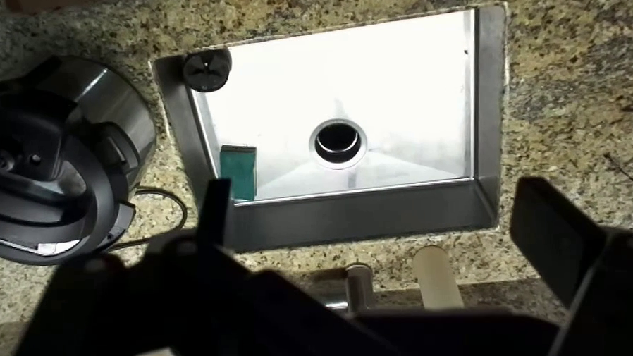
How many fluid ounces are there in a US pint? 16 fluid ounces
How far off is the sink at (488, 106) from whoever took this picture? 90.5 cm
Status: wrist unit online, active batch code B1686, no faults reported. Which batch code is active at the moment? The active batch code is B1686.
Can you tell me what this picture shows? It shows a view from above of a rectangular metal sink set in a speckled counter, with a green sponge-like block and a round black piece in it, a black and silver appliance to the left, and dark gripper parts along the bottom.
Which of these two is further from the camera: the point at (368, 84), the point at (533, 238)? the point at (368, 84)
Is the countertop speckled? Yes, the countertop has a speckled, stone-like pattern.
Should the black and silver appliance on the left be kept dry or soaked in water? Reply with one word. Dry
